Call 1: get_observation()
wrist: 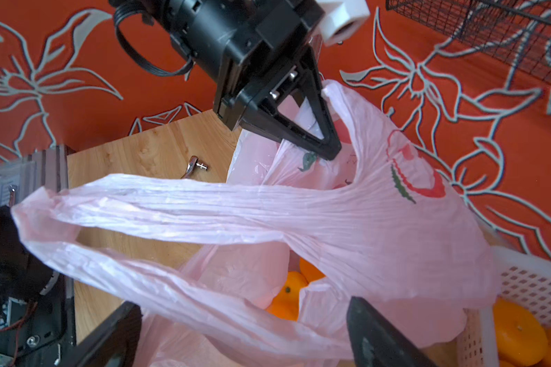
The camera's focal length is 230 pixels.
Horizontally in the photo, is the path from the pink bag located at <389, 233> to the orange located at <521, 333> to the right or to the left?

right

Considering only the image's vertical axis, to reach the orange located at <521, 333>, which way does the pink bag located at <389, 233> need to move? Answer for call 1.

down

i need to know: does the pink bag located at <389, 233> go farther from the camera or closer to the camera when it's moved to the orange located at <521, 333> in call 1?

farther

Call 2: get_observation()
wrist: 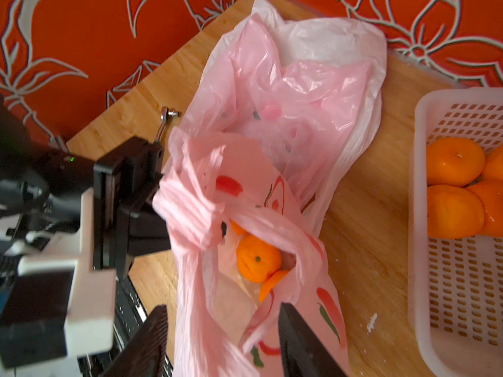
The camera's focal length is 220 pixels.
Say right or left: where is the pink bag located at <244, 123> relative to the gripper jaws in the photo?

right

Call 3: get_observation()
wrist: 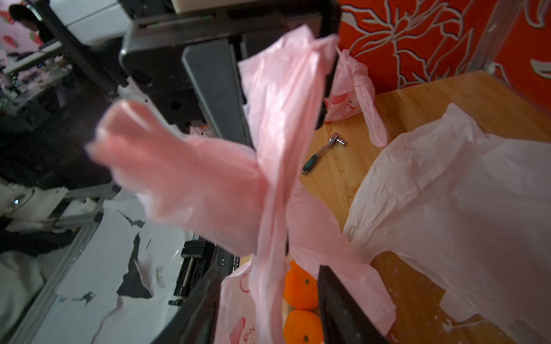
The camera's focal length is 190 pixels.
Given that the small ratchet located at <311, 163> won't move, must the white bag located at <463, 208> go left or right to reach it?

left

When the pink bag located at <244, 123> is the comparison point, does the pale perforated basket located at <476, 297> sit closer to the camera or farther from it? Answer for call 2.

closer

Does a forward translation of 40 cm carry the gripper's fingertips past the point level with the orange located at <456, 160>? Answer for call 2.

yes

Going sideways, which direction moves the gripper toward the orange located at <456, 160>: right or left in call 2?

right

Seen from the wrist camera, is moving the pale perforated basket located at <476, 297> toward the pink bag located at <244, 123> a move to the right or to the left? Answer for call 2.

left

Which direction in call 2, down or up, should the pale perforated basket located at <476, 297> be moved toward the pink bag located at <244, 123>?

up

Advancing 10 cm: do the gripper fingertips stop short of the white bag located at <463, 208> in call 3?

yes

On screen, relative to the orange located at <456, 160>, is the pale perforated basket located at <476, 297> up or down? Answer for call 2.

down

